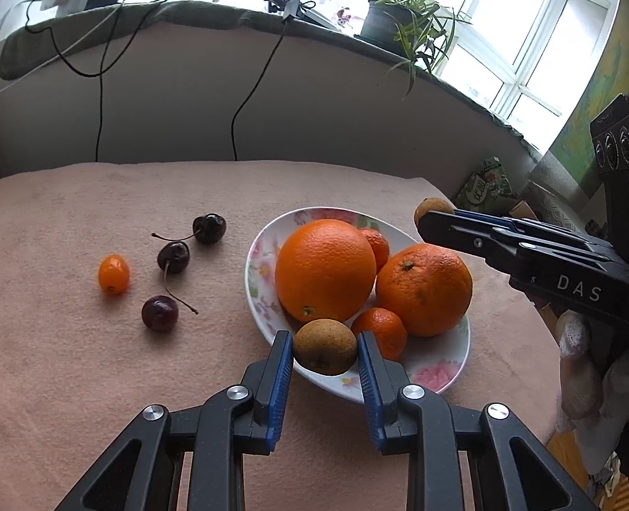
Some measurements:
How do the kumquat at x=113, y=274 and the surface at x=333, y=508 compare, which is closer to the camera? surface at x=333, y=508
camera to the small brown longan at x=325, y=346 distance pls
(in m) 0.109
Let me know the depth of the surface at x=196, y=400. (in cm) 13.5
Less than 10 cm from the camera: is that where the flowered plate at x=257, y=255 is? no
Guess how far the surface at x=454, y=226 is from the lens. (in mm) 138
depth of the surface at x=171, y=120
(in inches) 14.3
